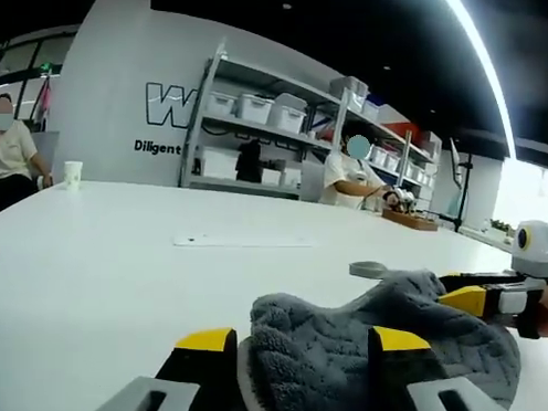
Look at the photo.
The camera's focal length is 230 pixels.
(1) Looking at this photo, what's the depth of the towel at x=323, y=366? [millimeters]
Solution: 94 millimeters.
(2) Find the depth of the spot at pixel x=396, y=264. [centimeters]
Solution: 42.0 centimeters.
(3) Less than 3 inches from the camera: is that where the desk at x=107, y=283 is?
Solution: No.
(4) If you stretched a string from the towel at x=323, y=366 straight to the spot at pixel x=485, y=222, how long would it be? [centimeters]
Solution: 356.1 centimeters.
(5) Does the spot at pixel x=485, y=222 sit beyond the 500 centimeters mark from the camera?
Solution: No.
